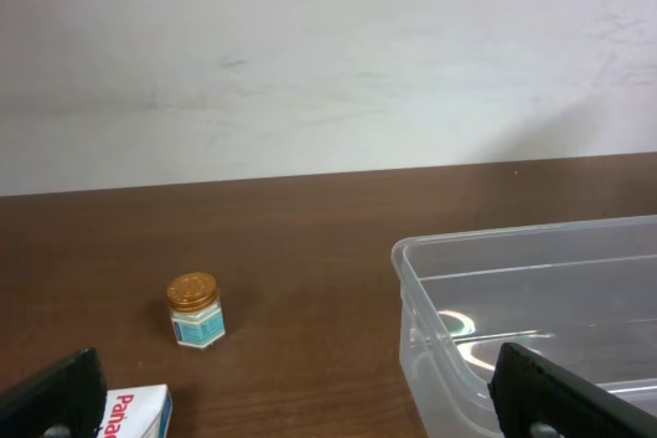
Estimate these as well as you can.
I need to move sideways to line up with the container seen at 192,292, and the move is 3.3 in left.
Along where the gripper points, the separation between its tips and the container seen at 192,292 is 7.2 in.
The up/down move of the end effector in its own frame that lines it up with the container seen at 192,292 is 4.3 in down.
